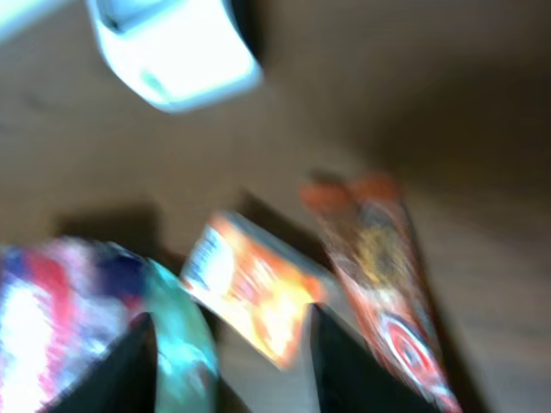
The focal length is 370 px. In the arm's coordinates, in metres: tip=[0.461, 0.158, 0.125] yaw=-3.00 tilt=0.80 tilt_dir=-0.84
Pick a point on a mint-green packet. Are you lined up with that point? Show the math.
Mint-green packet: at (186, 353)
Going straight down, the gripper lands at: (340, 311)
Gap right in the image ≈ -0.078 m
Gap up in the image ≈ -0.023 m
Image right, in the arm's axes = (cos(yaw), sin(yaw)) = (cos(-3.00), sin(-3.00)) = (-0.990, -0.141)
Image up, in the arm's axes = (-sin(yaw), cos(yaw)) = (0.141, -0.990)
Move = gap right × image right + gap up × image up = -0.078 × (-0.990, -0.141) + (-0.023) × (0.141, -0.990) = (0.074, 0.034) m
Goal = tip + move = (0.461, 0.158) + (0.074, 0.034) = (0.535, 0.192) m
Length of the move = √(0.074² + 0.034²) = 0.081 m
Lined up (within 0.02 m)? 0.081 ≥ 0.02, so no
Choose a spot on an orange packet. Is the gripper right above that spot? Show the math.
Orange packet: at (250, 279)
Going straight down, the gripper lands at: (340, 311)
Gap right in the image ≈ -0.040 m
Gap up in the image ≈ 0.018 m
Image right, in the arm's axes = (cos(yaw), sin(yaw)) = (cos(-3.00), sin(-3.00)) = (-0.990, -0.141)
Image up, in the arm's axes = (-sin(yaw), cos(yaw)) = (0.141, -0.990)
Move = gap right × image right + gap up × image up = -0.040 × (-0.990, -0.141) + 0.018 × (0.141, -0.990) = (0.042, -0.012) m
Goal = tip + move = (0.461, 0.158) + (0.042, -0.012) = (0.503, 0.146) m
Length of the move = √(0.042² + (-0.012)²) = 0.044 m
Lined up (within 0.02 m)? 0.044 ≥ 0.02, so no
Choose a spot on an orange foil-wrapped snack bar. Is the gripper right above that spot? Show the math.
Orange foil-wrapped snack bar: at (357, 208)
Going straight down, the gripper lands at: (340, 311)
Gap right in the image ≈ 0.013 m
Gap up in the image ≈ 0.058 m
Image right, in the arm's axes = (cos(yaw), sin(yaw)) = (cos(-3.00), sin(-3.00)) = (-0.990, -0.141)
Image up, in the arm's axes = (-sin(yaw), cos(yaw)) = (0.141, -0.990)
Move = gap right × image right + gap up × image up = 0.013 × (-0.990, -0.141) + 0.058 × (0.141, -0.990) = (-0.005, -0.059) m
Goal = tip + move = (0.461, 0.158) + (-0.005, -0.059) = (0.456, 0.099) m
Length of the move = √((-0.005)² + (-0.059)²) = 0.059 m
Lined up (within 0.02 m)? 0.059 ≥ 0.02, so no
